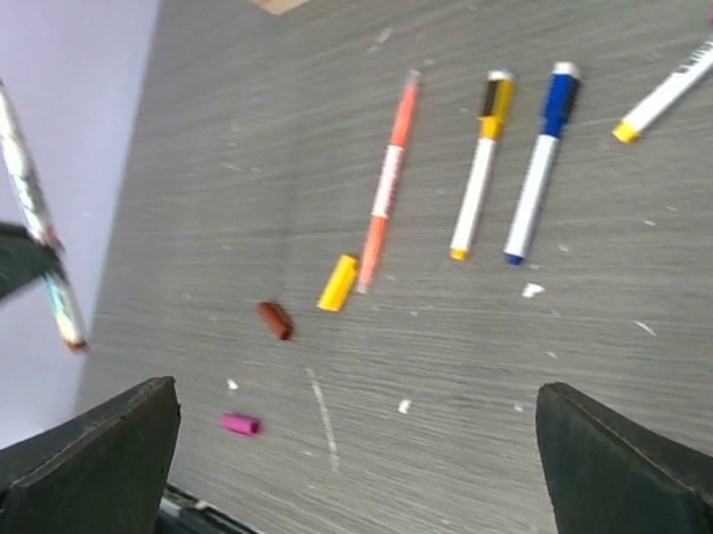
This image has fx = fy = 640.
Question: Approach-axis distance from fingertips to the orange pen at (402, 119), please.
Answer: About 0.295 meters.

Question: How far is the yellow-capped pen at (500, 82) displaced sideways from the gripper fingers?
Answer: 0.081 meters to the right.

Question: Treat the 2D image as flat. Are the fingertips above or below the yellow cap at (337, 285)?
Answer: Below.

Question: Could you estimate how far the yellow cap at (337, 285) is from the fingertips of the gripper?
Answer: About 0.295 meters.

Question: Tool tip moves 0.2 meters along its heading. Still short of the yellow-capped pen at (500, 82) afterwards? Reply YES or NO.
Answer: YES.

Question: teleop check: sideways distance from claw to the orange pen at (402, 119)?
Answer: 0.028 meters to the right.

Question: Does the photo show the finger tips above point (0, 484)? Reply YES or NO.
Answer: YES.

